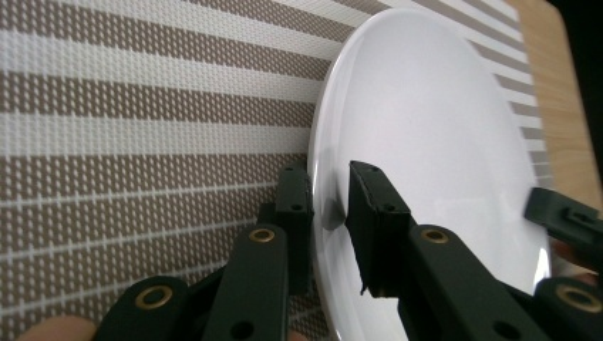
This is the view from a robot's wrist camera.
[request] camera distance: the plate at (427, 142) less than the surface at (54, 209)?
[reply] No.
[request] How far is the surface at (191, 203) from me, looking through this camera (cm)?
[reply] Close to 10.2 centimetres.
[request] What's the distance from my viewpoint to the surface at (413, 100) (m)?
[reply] The camera is 0.176 metres from the surface at (413, 100).
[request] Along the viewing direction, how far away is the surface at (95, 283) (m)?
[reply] It's roughly 0.084 metres from the lens.
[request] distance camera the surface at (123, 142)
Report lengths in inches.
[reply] 3.7 inches, roughly.
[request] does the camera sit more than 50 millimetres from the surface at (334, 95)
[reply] Yes.
